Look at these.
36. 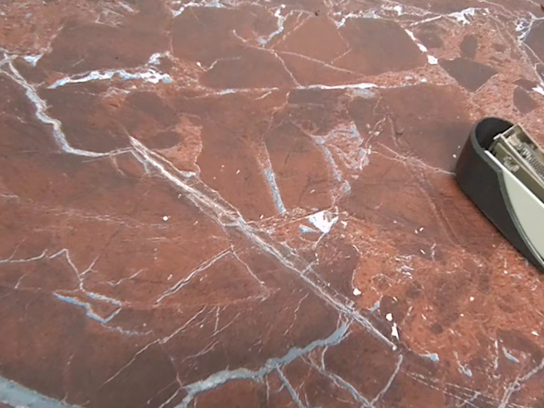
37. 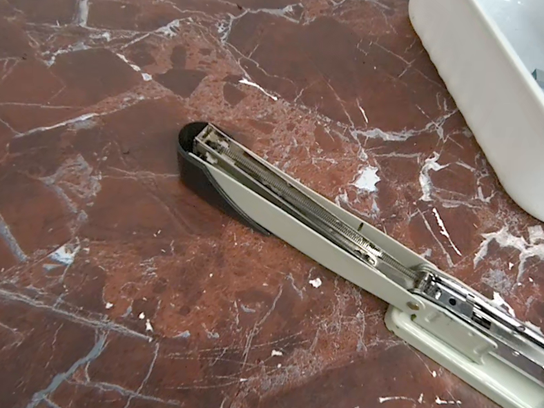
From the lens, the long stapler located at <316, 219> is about 24 cm away.
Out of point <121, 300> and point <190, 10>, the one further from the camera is point <190, 10>.
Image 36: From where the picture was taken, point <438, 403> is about 17 cm away.
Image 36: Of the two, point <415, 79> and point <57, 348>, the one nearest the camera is point <57, 348>.
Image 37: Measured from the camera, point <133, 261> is 23 cm away.
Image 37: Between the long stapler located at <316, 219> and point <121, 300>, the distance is 10 cm.
